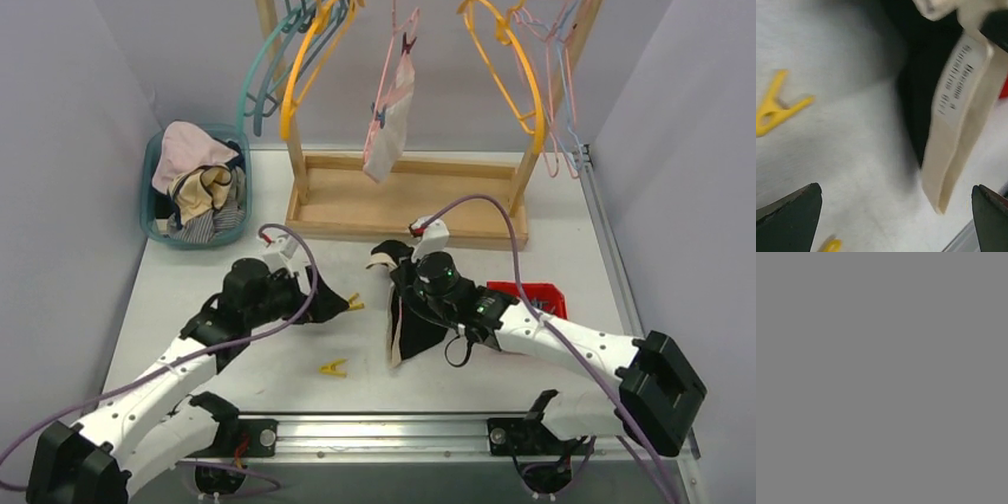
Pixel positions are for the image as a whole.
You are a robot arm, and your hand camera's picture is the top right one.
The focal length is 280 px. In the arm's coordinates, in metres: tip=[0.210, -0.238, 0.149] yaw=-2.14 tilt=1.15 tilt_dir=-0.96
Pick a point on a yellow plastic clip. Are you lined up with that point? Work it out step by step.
Yellow plastic clip: at (775, 107)
Spot straight below the gripper: (806, 189)
Error right in the picture: about -0.033 m
Error up in the picture: about 0.065 m
Picture right, in the arm's axes = (cos(yaw), sin(yaw)) = (cos(-2.14), sin(-2.14)) = (-0.539, -0.842)
Picture up, in the arm's axes = (-sin(yaw), cos(yaw)) = (0.842, -0.539)
Move = error right * picture right + error up * picture up = -0.033 * (-0.539, -0.842) + 0.065 * (0.842, -0.539) = (0.073, -0.007) m
Target = tip + move = (0.210, -0.238) + (0.073, -0.007) = (0.283, -0.245) m
Distance to move = sqrt(0.073^2 + (-0.007)^2) = 0.073 m
Lined up (within 0.02 m)? 0.073 >= 0.02, so no
